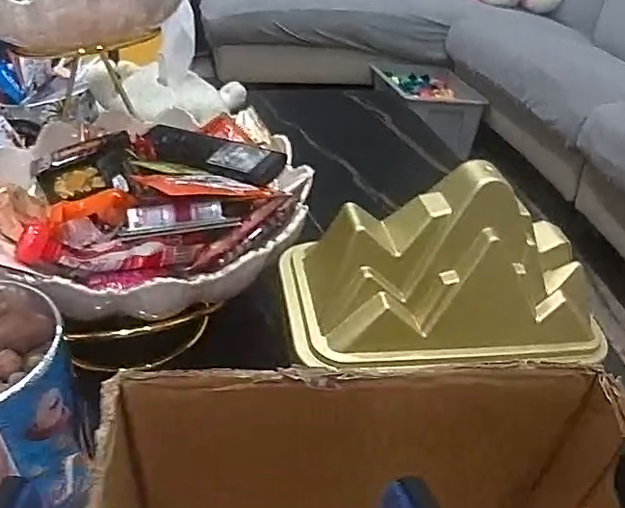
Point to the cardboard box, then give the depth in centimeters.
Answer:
(364, 438), 26.3 centimeters

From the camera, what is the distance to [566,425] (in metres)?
0.28

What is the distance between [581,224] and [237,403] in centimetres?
133.8

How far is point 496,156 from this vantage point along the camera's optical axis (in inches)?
69.80

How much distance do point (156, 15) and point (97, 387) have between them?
0.29m

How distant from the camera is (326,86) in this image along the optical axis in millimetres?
1827

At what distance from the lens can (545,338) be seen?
336 millimetres

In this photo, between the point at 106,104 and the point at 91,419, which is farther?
the point at 106,104

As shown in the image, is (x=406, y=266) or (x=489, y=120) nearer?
(x=406, y=266)

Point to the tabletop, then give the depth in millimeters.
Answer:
(371, 129), 858 millimeters

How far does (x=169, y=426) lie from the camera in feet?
0.79

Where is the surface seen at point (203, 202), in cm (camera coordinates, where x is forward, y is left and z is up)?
(40.6, 7.5, 3.6)

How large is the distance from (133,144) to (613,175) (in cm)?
98.7

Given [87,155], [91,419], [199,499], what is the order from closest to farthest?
1. [199,499]
2. [91,419]
3. [87,155]

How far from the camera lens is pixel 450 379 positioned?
0.25 meters

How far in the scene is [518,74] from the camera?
1.42 metres

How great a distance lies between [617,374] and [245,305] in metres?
0.34

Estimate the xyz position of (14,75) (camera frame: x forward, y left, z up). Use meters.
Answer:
(0.731, 0.403, 0.264)

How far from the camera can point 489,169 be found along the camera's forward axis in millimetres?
324
